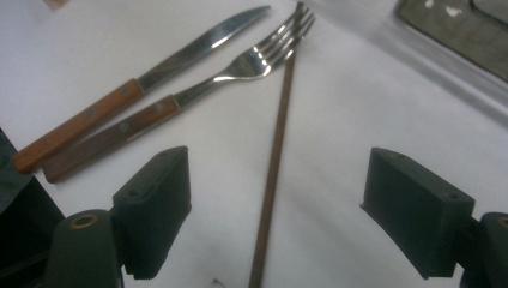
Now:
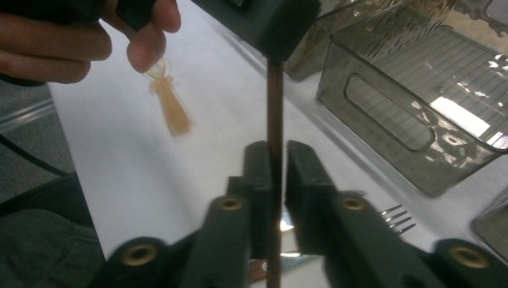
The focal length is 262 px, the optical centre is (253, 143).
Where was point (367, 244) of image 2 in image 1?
on the gripper
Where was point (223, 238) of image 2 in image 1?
on the gripper
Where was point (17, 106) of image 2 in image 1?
out of view
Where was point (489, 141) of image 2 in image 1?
out of view
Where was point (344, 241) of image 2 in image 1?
on the gripper
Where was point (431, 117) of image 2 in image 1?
out of view
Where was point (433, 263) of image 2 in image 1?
on the gripper
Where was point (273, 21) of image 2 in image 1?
moved
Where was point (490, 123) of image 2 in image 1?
out of view
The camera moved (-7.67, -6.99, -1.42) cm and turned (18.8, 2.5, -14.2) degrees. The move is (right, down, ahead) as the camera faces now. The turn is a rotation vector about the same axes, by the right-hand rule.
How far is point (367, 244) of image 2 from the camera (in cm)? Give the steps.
In image 1: it moves with the camera, so can't triangulate
Depth ≈ 5.3 cm
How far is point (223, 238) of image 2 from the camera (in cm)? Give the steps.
In image 1: it moves with the camera, so can't triangulate
Depth ≈ 5.5 cm
